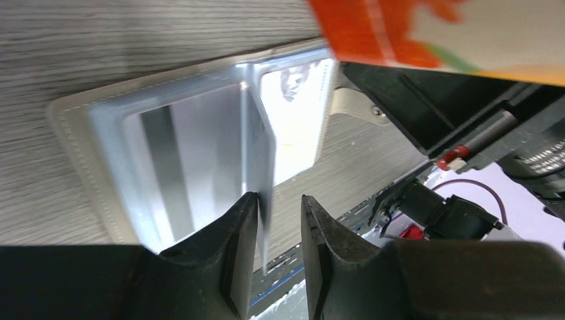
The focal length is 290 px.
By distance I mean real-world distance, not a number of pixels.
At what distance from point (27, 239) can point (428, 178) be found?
62.4cm

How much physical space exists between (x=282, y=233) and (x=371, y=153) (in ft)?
0.46

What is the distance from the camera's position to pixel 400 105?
0.19 metres

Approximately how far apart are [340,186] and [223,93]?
8.66 inches

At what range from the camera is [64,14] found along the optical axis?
0.09 m

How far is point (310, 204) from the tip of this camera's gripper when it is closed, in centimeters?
3.3

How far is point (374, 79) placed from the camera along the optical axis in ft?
0.62

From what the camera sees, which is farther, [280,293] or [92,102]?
[280,293]

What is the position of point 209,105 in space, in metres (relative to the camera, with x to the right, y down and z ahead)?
(-0.035, -0.027, 0.137)

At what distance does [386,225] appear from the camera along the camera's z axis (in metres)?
0.55

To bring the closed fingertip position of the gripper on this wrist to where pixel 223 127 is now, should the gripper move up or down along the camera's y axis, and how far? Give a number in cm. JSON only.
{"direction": "up", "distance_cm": 3.6}

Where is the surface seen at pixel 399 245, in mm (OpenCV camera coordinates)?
(14, 10, 34)

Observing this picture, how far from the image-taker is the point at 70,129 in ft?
0.36

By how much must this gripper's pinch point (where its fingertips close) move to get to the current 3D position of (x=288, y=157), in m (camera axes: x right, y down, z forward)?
(0.007, -0.021, 0.060)

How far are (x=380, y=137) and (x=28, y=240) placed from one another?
0.31 meters

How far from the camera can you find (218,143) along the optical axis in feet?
0.49

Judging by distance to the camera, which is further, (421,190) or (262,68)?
(421,190)

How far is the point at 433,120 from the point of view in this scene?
0.18 meters

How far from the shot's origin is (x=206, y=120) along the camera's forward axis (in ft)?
0.46

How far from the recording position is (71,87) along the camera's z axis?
0.10 m

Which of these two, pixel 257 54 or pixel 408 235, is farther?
pixel 408 235

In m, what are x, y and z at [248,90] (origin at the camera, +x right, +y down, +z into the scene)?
(-0.017, -0.036, 0.146)

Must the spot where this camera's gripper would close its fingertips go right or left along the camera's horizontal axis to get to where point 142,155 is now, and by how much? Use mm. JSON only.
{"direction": "left", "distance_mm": 60}

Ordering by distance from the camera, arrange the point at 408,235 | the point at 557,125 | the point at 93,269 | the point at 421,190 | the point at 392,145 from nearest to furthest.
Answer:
the point at 93,269, the point at 557,125, the point at 392,145, the point at 421,190, the point at 408,235

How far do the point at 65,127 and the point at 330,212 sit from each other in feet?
0.96

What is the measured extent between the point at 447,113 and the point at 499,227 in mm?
349

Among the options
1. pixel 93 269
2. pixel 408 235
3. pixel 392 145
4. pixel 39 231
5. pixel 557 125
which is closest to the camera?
pixel 93 269
